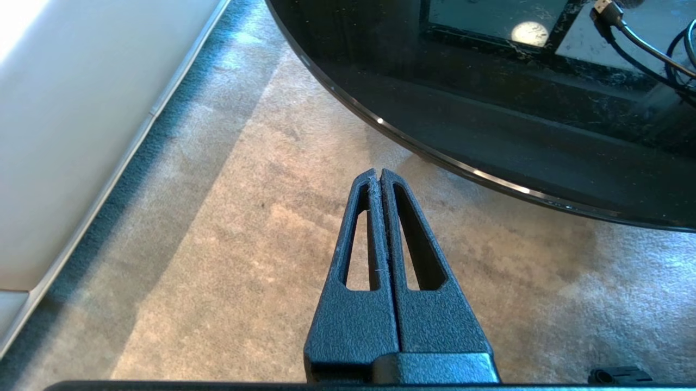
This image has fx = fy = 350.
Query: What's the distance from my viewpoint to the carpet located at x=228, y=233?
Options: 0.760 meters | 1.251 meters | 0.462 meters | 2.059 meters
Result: 0.760 meters
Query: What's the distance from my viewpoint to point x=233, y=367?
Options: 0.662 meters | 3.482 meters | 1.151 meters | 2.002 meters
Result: 0.662 meters
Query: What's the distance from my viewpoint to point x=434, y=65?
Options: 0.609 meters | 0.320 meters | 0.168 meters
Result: 0.320 meters
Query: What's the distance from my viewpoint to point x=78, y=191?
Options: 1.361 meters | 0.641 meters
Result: 0.641 meters
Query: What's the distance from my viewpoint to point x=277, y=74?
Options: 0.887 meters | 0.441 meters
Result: 0.887 meters
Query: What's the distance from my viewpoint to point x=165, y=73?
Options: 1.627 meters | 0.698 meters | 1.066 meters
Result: 0.698 meters
